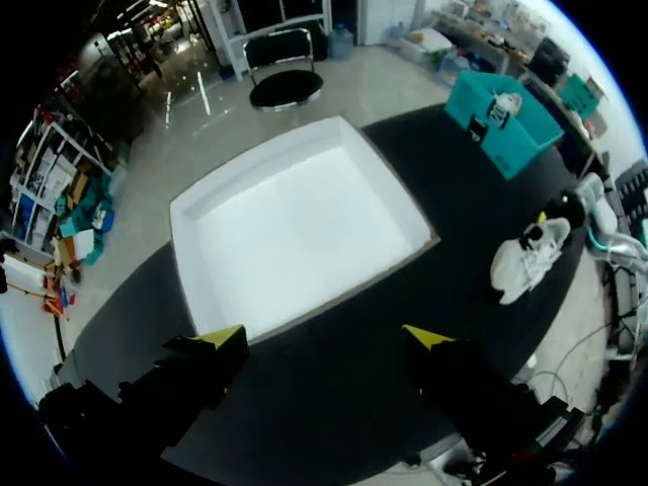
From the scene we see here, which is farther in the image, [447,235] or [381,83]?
[381,83]

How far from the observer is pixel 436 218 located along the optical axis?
38.4 cm

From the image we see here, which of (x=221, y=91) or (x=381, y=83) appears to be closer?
(x=381, y=83)

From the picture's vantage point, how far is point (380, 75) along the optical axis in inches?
63.24

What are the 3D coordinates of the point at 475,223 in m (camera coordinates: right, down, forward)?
(0.322, -0.054, 0.375)

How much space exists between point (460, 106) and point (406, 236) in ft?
1.42

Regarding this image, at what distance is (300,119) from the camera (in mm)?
1461

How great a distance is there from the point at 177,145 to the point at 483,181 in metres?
2.32

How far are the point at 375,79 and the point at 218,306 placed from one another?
226.9cm

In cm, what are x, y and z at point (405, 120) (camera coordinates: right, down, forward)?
(21.0, -33.3, 45.9)

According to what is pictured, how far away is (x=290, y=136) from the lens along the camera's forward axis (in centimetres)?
34.9

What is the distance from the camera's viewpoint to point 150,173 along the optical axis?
4.920 ft

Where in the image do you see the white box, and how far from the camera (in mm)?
(303, 151), 407 mm

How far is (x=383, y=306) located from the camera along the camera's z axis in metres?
0.35

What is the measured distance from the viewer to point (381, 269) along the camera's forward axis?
0.37 metres

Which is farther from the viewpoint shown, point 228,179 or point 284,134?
point 228,179

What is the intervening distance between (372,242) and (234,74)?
2842 millimetres

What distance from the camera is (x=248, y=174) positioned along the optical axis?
39.2 cm
